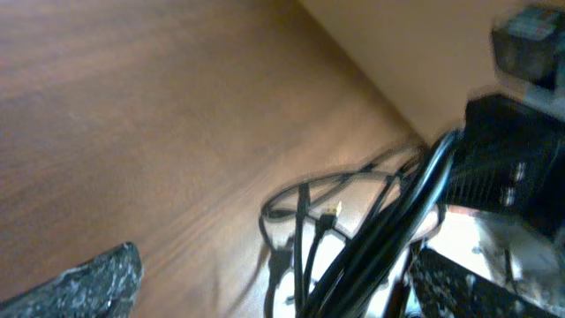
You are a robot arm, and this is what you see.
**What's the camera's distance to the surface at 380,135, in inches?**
The camera sees the surface at 380,135 at a depth of 28.6 inches.

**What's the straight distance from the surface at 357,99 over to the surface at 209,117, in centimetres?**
As the crow flies, the surface at 357,99 to the surface at 209,117 is 42.9 centimetres.

